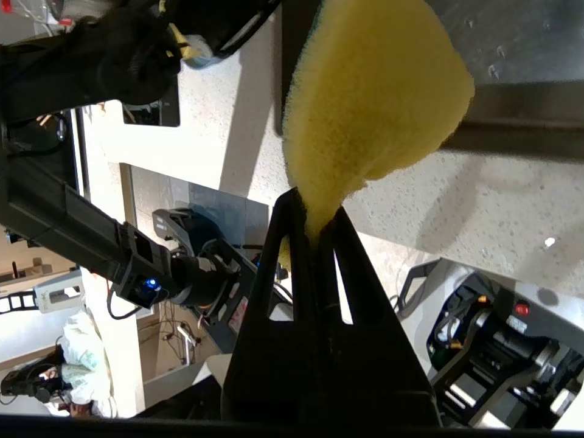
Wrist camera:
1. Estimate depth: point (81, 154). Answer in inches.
Close to 51.1 inches.
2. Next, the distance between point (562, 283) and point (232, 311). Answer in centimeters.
It's about 49.7 centimeters.
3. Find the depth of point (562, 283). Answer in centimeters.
About 30.0 centimeters.
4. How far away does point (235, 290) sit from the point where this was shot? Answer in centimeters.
That's 67.7 centimeters.
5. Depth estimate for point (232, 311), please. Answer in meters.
I'd estimate 0.675 meters.
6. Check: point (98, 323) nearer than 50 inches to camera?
No.
